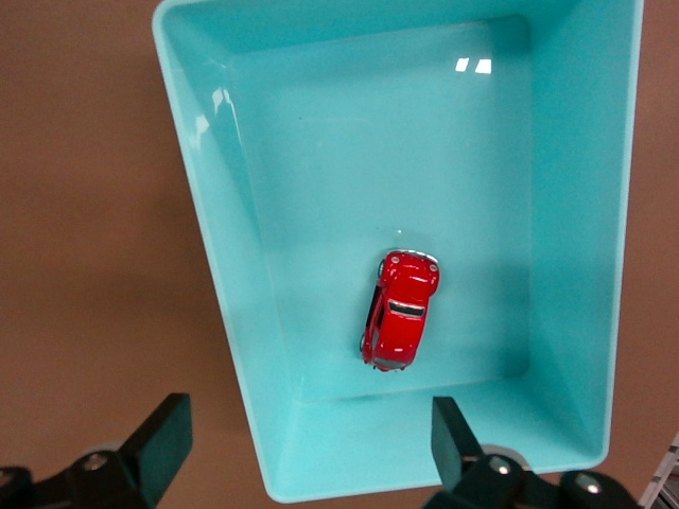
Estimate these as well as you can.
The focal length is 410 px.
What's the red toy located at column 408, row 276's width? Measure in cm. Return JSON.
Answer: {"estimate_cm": 4.7}
